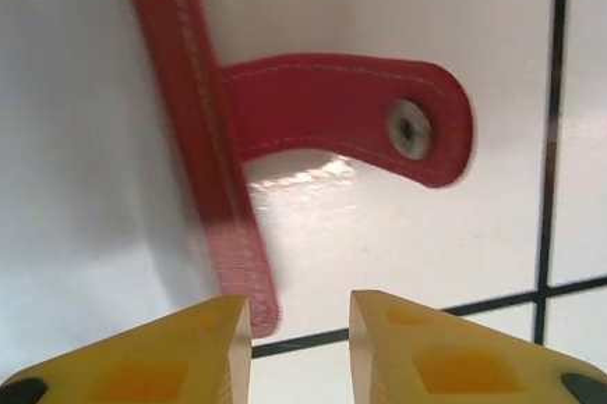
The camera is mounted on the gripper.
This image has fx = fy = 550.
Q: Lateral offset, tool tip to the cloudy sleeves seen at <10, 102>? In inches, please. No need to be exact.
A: Close to 2 in to the left.
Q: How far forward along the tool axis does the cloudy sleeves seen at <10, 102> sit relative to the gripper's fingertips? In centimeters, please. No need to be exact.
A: 3 cm forward.
